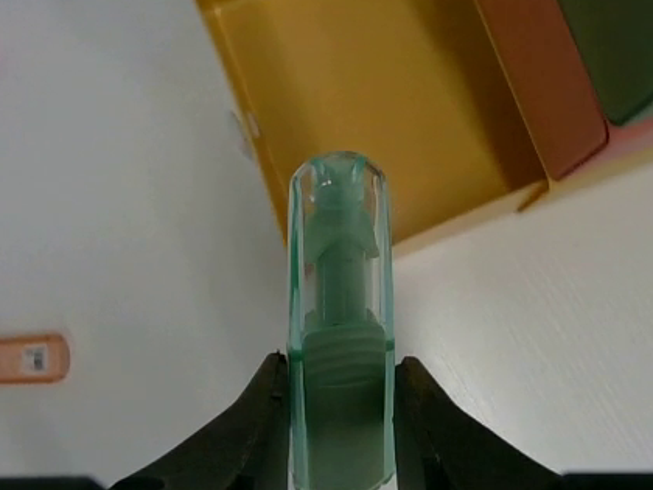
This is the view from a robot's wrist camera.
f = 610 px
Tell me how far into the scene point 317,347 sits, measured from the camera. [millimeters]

about 129 millimeters

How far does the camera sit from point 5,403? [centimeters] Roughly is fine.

about 35 centimeters

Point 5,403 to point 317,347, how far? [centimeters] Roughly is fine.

about 30 centimeters

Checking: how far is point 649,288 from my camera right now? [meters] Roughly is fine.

about 0.33 meters

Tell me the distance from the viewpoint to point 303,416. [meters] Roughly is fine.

about 0.13 meters

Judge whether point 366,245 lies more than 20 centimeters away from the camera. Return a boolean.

false

